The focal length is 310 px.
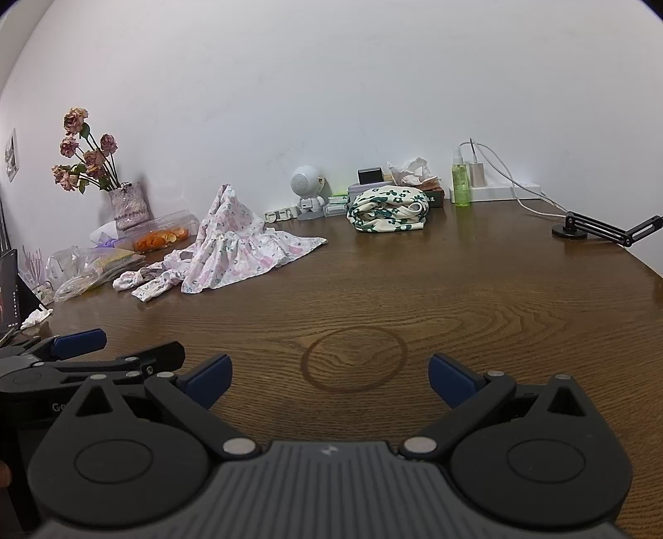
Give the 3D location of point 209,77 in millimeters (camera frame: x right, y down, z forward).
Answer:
(-357, -597, 711)

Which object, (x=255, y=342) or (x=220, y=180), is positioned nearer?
(x=255, y=342)

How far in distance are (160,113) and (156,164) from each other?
0.179m

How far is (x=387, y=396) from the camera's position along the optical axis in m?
0.176

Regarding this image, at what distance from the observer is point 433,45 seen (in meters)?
0.536

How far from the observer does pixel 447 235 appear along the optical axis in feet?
1.419

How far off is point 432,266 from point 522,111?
53.6 centimetres

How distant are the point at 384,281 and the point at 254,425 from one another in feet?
0.692

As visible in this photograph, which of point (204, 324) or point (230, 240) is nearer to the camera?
point (204, 324)

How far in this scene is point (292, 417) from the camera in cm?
17.3

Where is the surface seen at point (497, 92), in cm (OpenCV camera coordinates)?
(38.1, -43.4, 54.0)

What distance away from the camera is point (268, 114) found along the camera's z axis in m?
0.723

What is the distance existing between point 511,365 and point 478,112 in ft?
2.095

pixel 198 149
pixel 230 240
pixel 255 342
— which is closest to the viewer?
pixel 255 342

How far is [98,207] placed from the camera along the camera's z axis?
1069 mm

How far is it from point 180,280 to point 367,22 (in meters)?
0.712

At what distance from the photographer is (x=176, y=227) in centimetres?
91.1

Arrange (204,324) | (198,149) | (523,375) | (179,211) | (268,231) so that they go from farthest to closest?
(179,211), (198,149), (268,231), (204,324), (523,375)

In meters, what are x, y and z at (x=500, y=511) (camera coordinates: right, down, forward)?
(0.027, 0.037, 0.034)

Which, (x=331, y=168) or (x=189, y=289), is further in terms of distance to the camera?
(x=331, y=168)

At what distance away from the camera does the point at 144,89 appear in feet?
2.543

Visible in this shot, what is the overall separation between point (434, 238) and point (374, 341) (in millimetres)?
254

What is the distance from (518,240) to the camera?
368 mm
